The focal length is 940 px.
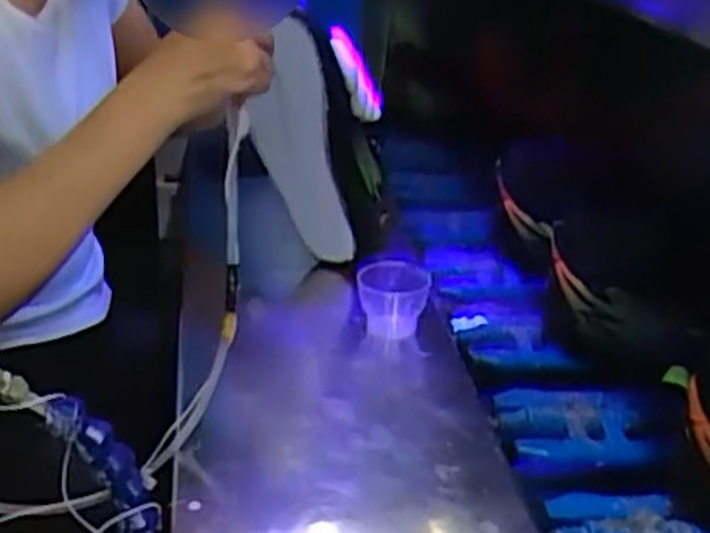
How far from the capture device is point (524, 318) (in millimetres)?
935

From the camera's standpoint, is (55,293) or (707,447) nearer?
(707,447)

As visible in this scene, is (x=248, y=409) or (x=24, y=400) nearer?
(x=24, y=400)

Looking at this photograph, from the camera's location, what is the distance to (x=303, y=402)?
0.754 metres

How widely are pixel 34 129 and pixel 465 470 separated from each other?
42.8 cm

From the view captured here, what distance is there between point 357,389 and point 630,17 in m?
0.393

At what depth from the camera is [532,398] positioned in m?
0.813

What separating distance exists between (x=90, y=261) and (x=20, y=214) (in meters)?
0.311

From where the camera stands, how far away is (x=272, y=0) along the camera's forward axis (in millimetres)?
1251

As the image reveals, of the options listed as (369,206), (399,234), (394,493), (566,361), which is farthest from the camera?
(399,234)

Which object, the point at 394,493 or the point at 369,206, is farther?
the point at 369,206

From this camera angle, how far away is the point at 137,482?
533mm

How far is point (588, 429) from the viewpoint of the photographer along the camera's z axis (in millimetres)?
783

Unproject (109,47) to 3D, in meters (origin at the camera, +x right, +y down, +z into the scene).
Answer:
(-0.203, -0.181, 0.768)

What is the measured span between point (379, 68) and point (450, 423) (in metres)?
0.998

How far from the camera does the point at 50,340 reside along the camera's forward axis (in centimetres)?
89.4

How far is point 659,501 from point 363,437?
0.743ft

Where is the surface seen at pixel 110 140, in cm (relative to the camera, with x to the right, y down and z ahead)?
(-16.6, -8.6, 63.1)

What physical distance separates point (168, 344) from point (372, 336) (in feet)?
0.817

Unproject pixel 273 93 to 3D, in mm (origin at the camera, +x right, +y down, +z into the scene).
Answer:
(-76, -161, 875)

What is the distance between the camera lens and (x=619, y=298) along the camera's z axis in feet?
2.804

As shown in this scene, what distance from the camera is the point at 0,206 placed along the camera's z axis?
0.634m

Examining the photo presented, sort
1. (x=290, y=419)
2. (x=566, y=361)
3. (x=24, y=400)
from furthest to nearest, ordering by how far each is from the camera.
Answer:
(x=566, y=361)
(x=290, y=419)
(x=24, y=400)
